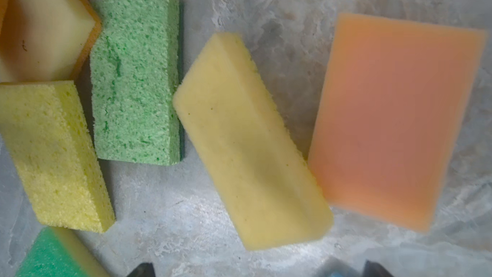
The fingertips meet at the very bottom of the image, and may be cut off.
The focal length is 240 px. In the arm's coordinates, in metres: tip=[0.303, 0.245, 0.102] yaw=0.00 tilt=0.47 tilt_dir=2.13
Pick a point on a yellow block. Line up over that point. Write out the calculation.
Yellow block: at (278, 209)
Spot straight below the gripper: (277, 224)
Offset right in the image: about 0.001 m
Offset up in the image: about 0.009 m
Image right, in the arm's axes = (cos(yaw), sin(yaw)) = (cos(0.00), sin(0.00)) = (1.000, 0.000)
Image up, in the arm's axes = (-sin(yaw), cos(yaw)) = (0.000, 1.000)
Move = offset right * image right + offset up * image up = 0.001 * (1.000, 0.000) + 0.009 * (0.000, 1.000) = (0.001, 0.009) m
New position = tip + move = (0.303, 0.245) + (0.001, 0.009) = (0.304, 0.254) m
Distance to move = sqrt(0.001^2 + 0.009^2) = 0.009 m
Lined up before moving (within 0.02 m)? 0.009 < 0.02, so yes
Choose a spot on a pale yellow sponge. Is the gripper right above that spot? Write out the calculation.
Pale yellow sponge: at (37, 109)
Spot straight below the gripper: (277, 224)
Offset right in the image: about -0.182 m
Offset up in the image: about 0.064 m
Image right, in the arm's axes = (cos(yaw), sin(yaw)) = (cos(0.00), sin(0.00)) = (1.000, 0.000)
Image up, in the arm's axes = (-sin(yaw), cos(yaw)) = (0.000, 1.000)
Move = offset right * image right + offset up * image up = -0.182 * (1.000, 0.000) + 0.064 * (0.000, 1.000) = (-0.182, 0.064) m
New position = tip + move = (0.303, 0.245) + (-0.182, 0.064) = (0.121, 0.309) m
Distance to move = sqrt((-0.182)^2 + 0.064^2) = 0.193 m
Lined up (within 0.02 m)? 0.193 >= 0.02, so no
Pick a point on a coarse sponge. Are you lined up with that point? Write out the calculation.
Coarse sponge: at (133, 57)
Spot straight below the gripper: (277, 224)
Offset right in the image: about -0.111 m
Offset up in the image: about 0.100 m
Image right, in the arm's axes = (cos(yaw), sin(yaw)) = (cos(0.00), sin(0.00)) = (1.000, 0.000)
Image up, in the arm's axes = (-sin(yaw), cos(yaw)) = (0.000, 1.000)
Move = offset right * image right + offset up * image up = -0.111 * (1.000, 0.000) + 0.100 * (0.000, 1.000) = (-0.111, 0.100) m
New position = tip + move = (0.303, 0.245) + (-0.111, 0.100) = (0.192, 0.345) m
Distance to move = sqrt((-0.111)^2 + 0.100^2) = 0.149 m
Lined up (within 0.02 m)? 0.149 >= 0.02, so no
